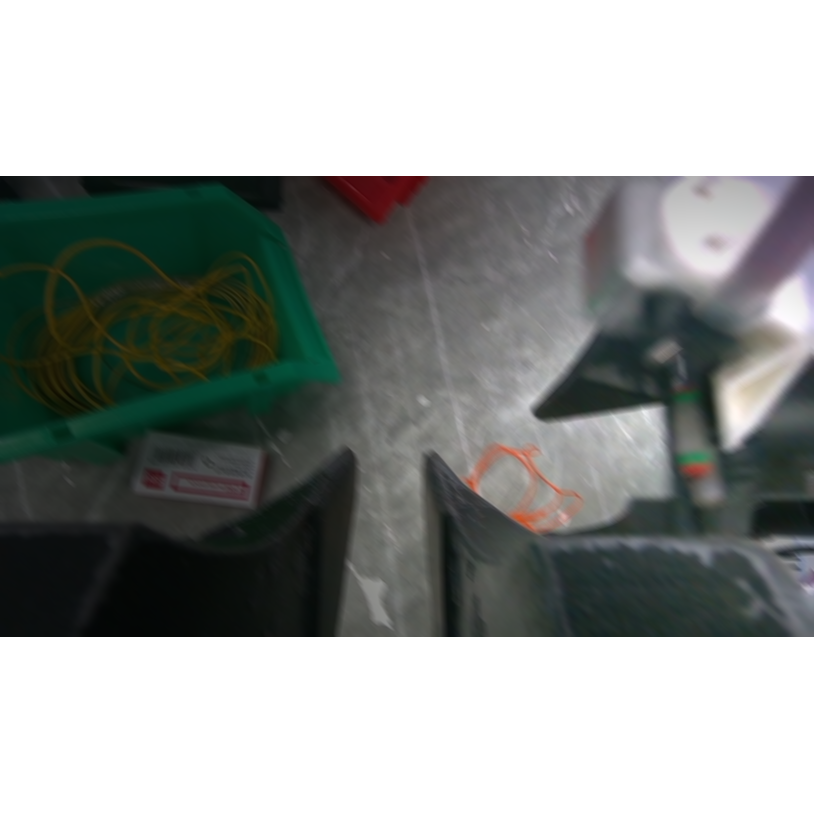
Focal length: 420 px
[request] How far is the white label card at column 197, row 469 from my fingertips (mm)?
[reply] approximately 160 millimetres
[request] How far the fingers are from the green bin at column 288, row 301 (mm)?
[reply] approximately 164 millimetres
